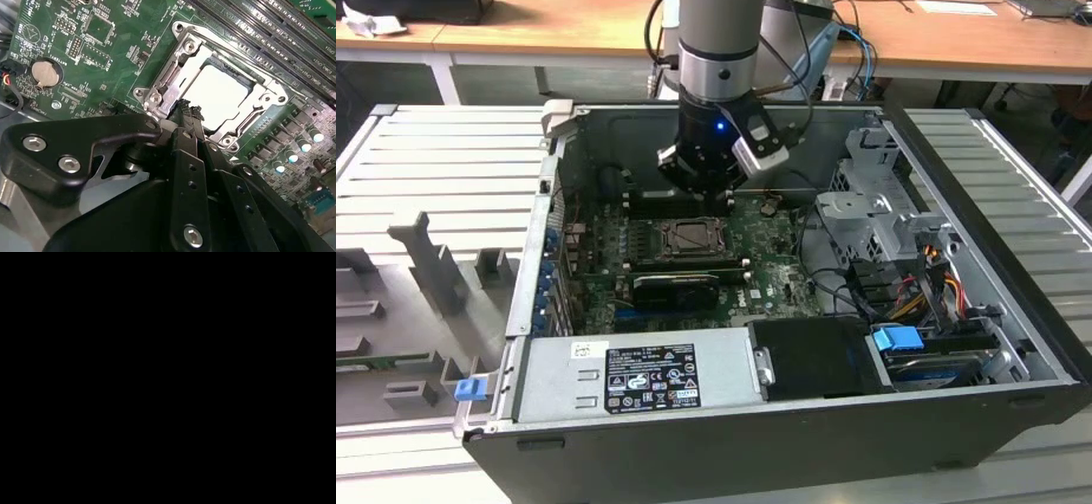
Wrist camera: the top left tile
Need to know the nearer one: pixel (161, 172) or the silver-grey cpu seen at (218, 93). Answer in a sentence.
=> Pixel (161, 172) is nearer the lens.
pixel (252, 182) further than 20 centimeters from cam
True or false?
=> False.
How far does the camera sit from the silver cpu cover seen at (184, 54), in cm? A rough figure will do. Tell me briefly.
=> About 17 centimeters.
